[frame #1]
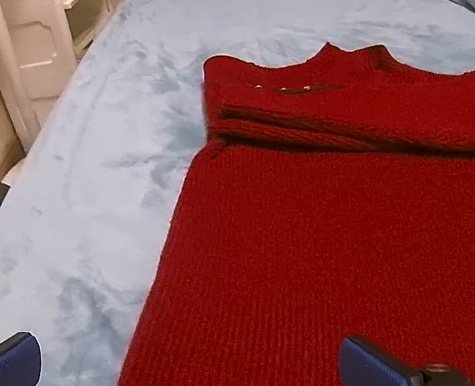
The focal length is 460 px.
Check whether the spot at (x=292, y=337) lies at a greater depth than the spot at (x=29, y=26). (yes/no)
No
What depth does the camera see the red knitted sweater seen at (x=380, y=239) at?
About 421 mm.
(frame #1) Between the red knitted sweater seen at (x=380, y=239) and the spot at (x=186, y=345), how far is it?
Close to 209 mm.
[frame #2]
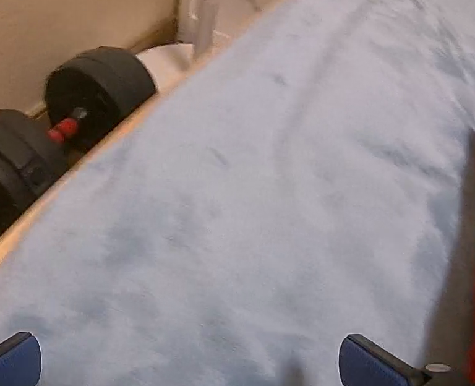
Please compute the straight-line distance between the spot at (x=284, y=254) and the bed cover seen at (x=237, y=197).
Around 41 mm, point to point.
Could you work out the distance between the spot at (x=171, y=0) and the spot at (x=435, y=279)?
Roughly 1000 mm.
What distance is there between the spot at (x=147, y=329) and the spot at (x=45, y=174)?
The distance is about 465 mm.
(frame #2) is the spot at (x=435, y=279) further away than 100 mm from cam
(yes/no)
Yes
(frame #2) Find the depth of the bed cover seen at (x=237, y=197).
The bed cover seen at (x=237, y=197) sits about 244 mm away.
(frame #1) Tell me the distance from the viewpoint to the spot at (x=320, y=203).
About 459 mm from the camera.
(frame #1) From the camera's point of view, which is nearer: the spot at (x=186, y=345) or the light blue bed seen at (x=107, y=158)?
Closer: the spot at (x=186, y=345)
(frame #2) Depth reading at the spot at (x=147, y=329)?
182 mm from the camera.
